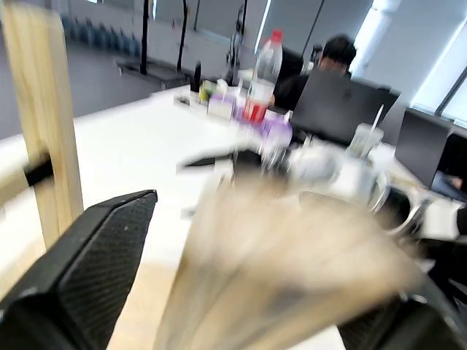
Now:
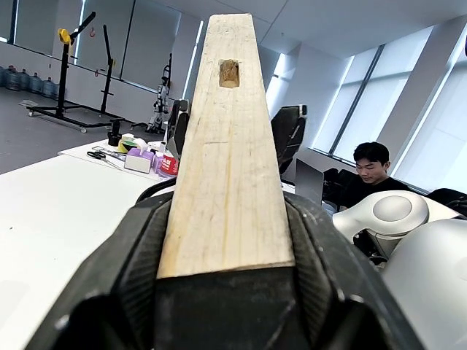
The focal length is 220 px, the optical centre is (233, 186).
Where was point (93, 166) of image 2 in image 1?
[180, 110]
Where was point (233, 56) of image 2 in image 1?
out of view
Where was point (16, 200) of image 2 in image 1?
[120, 134]
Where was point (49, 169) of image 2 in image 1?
[144, 110]
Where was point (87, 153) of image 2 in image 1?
[174, 97]
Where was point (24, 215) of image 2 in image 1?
[128, 147]
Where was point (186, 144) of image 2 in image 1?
moved
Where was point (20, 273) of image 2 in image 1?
hidden
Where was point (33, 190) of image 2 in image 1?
[133, 126]
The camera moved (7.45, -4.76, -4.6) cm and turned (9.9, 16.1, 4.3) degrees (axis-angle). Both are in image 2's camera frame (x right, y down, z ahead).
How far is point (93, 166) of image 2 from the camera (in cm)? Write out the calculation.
Match in image 1: (180, 110)
Lens distortion: small
Corrected for the turn = (180, 110) rotated by (-9.9, -16.1, -4.3) degrees = (107, 151)
Disparity in y = 151 - 166 = -15 px
Pixels from centre = 151 - 186 = -35 px
Depth = (focal length · move down - pixels from centre · move ahead) / disparity = (220 · (-4.76) - (-35) · (-4.6)) / (-15) = (-1047.2 - 161) / (-15) = -1208.2 / (-15) = 80.5 cm
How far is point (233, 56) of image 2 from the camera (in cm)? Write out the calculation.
Match in image 1: out of view, so can't triangulate
Estimated depth ≈ 13.6 cm
